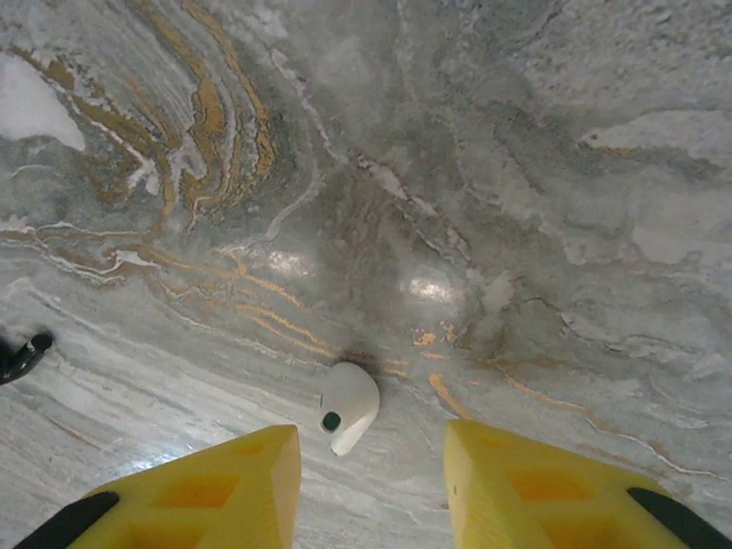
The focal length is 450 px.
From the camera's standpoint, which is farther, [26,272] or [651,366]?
[26,272]

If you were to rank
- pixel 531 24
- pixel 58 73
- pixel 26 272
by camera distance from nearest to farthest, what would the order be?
1. pixel 531 24
2. pixel 58 73
3. pixel 26 272

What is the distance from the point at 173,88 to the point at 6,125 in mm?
43

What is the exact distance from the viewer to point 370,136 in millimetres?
81

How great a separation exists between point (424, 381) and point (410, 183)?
4.9cm

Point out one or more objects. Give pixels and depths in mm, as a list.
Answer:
- white earbud (345, 406): 104 mm

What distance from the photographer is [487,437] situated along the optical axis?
81 mm

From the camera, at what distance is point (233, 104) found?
0.08 m

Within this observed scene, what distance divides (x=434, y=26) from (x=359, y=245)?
0.04 meters

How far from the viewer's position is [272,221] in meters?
0.09

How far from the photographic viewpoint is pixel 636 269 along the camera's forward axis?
0.272ft

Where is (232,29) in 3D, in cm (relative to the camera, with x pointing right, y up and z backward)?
(-2.3, 4.3, -7.7)

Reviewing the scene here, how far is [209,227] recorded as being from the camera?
0.10m

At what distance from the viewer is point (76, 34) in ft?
0.27

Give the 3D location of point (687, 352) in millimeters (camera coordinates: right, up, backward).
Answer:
(65, -16, -89)

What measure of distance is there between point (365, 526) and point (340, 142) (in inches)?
4.82

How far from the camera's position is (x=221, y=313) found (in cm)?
11.0

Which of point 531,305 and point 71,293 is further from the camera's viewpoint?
point 71,293
